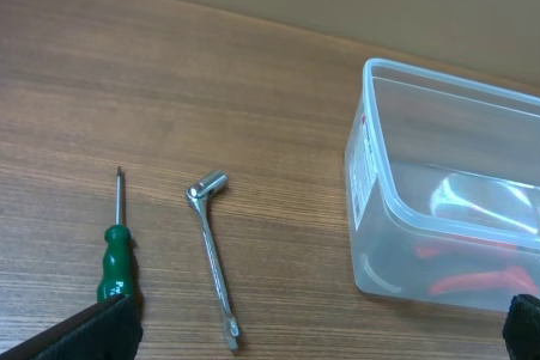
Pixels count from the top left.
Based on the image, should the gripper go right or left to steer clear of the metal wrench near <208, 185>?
right

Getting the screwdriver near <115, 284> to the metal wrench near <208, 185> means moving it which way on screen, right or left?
right

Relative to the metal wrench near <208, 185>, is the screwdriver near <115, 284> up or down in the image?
down

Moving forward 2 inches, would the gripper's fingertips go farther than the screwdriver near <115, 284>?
no

